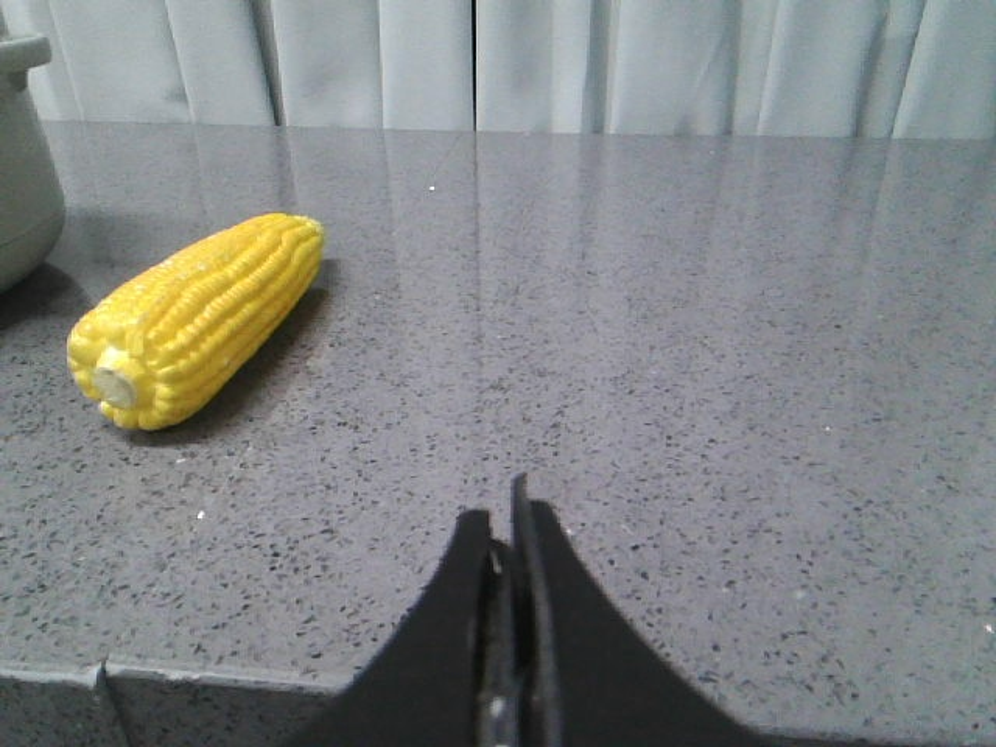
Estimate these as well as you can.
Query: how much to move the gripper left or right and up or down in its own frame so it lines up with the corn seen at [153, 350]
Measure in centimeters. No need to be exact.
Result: Left 12 centimeters, then down 2 centimeters.
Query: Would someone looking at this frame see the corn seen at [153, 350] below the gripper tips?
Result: No.
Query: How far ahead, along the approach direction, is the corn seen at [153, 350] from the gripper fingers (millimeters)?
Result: 148 millimeters.
